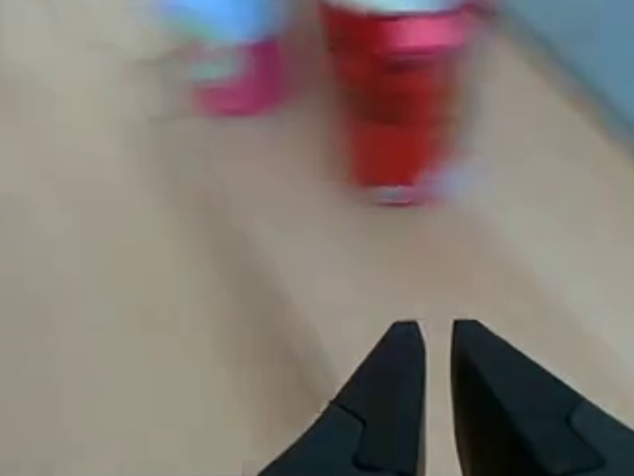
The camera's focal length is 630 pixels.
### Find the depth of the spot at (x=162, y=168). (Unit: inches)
16.1in

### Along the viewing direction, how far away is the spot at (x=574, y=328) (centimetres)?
27.7cm

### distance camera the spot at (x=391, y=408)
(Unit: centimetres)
7.3cm

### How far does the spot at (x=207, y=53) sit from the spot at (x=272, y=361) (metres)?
0.159m

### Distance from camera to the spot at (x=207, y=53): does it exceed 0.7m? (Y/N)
N

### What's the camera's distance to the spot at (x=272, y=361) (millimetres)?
335mm

